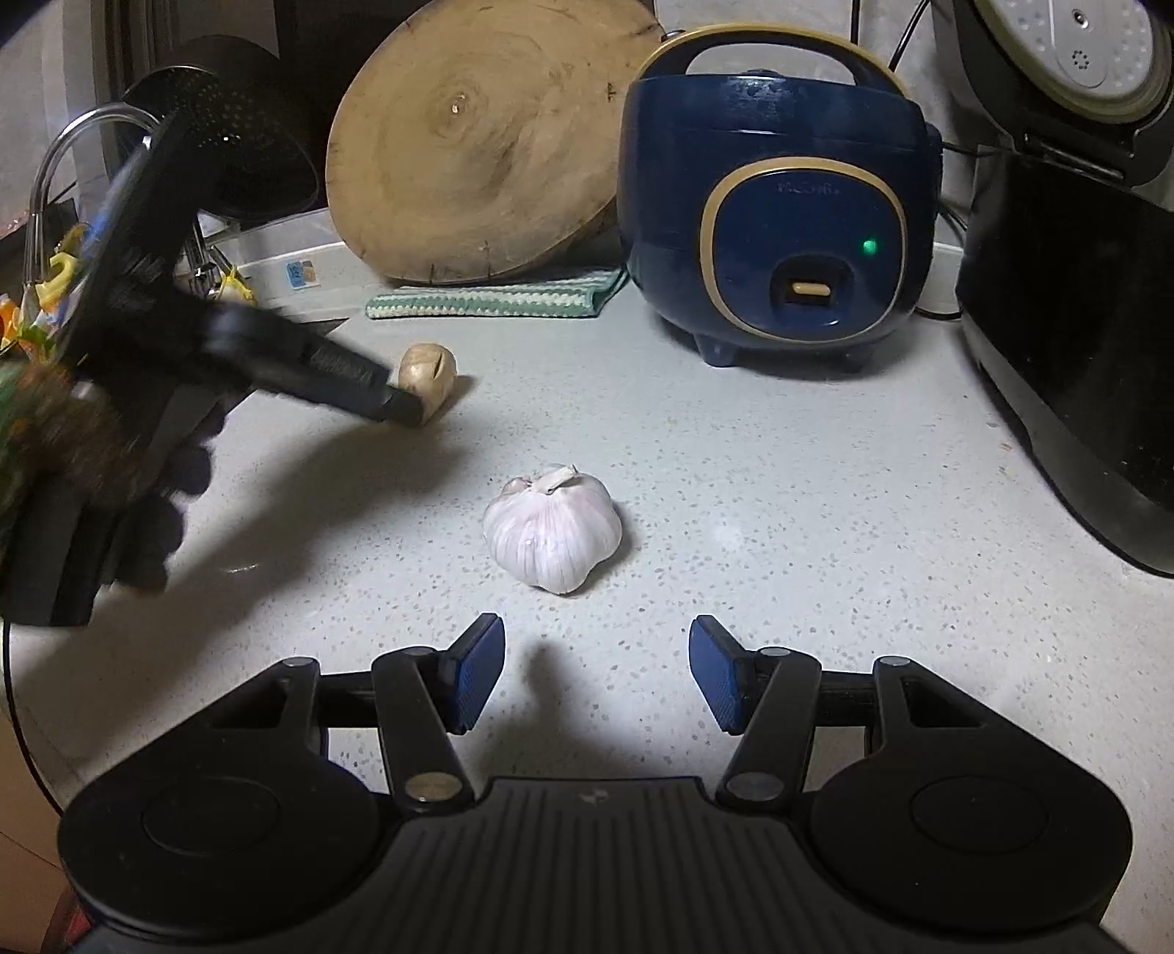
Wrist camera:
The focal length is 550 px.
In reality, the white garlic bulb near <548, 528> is 0.048 m wide.
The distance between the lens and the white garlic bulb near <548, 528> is 0.194 m.
